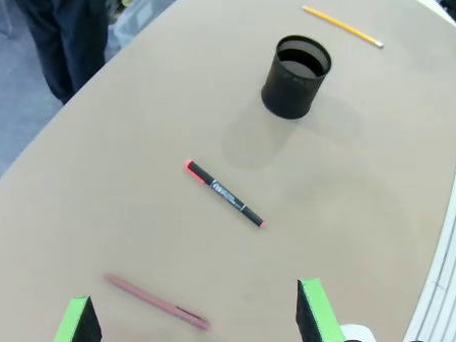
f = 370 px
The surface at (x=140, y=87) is 0.0 cm above the tabletop.
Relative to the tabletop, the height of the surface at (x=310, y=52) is 8.6 cm.
